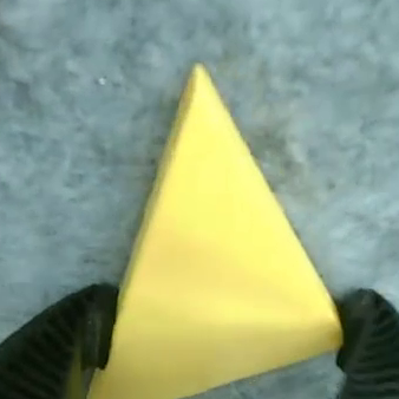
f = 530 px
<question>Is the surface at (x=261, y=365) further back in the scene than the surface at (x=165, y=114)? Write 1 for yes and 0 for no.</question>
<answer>1</answer>
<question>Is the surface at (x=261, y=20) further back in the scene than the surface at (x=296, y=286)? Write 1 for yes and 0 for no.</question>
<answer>0</answer>
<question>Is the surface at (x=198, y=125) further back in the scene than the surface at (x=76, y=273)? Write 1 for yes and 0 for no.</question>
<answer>0</answer>
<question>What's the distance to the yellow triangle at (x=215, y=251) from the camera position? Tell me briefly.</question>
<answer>Roughly 99 mm.</answer>
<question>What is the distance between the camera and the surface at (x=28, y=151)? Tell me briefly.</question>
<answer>Approximately 96 mm.</answer>
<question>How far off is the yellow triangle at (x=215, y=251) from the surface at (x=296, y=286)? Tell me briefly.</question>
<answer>Looks like 18 mm.</answer>
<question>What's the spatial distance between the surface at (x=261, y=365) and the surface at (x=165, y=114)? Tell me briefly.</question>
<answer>About 59 mm.</answer>
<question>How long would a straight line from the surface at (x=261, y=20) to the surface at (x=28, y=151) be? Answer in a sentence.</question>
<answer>It comes to 47 mm.</answer>
